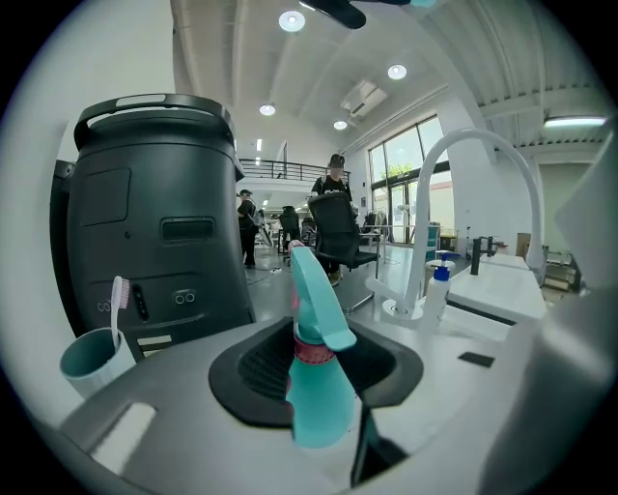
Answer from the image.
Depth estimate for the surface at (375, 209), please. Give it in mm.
5409

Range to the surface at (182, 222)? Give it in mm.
262

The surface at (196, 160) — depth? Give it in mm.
269

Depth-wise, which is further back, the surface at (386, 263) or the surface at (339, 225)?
surface at (386, 263)

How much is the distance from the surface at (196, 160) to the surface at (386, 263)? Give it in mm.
3130

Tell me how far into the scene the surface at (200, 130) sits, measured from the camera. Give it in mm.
257

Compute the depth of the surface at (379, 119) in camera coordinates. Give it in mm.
3727

